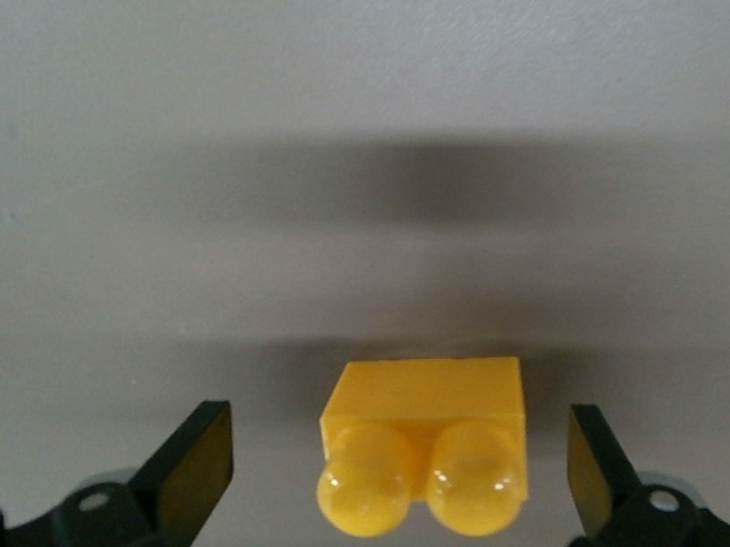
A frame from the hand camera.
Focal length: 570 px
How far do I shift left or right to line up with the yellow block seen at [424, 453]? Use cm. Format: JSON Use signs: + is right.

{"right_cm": 0.6}

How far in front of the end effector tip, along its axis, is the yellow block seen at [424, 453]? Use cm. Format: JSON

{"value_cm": 0.5}

